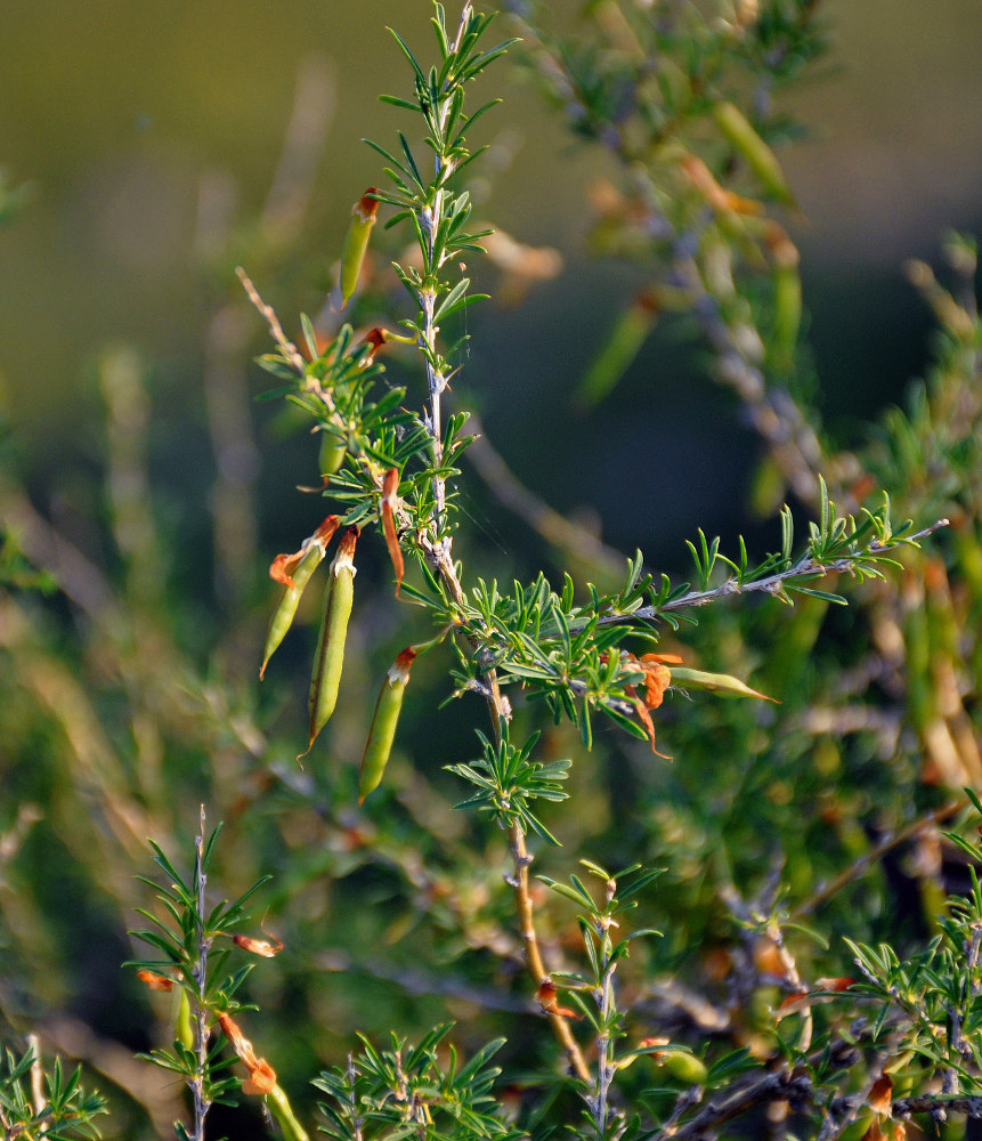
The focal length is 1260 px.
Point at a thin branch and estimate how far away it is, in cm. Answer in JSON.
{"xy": [769, 581], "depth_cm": 17.4}
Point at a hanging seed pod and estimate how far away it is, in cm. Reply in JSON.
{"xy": [333, 634], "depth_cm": 17.1}
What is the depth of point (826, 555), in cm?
17.4
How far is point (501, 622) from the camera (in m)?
0.168
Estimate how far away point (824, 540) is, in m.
0.175
